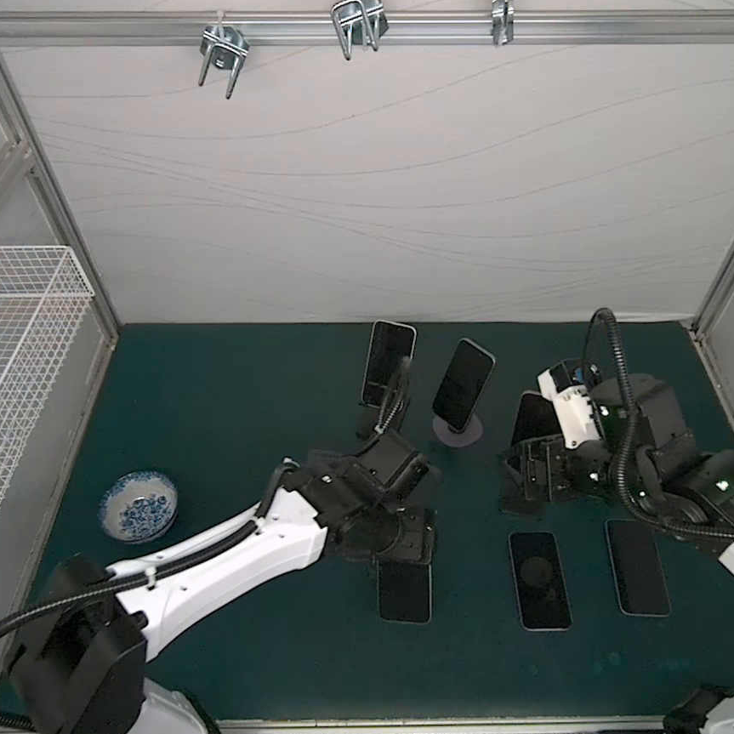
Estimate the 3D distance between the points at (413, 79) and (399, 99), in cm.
3.4
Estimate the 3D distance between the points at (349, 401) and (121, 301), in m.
0.531
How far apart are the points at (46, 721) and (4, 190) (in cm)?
73.3
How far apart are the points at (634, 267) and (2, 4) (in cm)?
108.0
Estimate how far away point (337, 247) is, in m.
1.157
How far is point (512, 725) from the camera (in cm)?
79.3
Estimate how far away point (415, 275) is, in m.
1.163
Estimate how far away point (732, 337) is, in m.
1.206
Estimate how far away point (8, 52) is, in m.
0.846
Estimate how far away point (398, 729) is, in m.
0.789
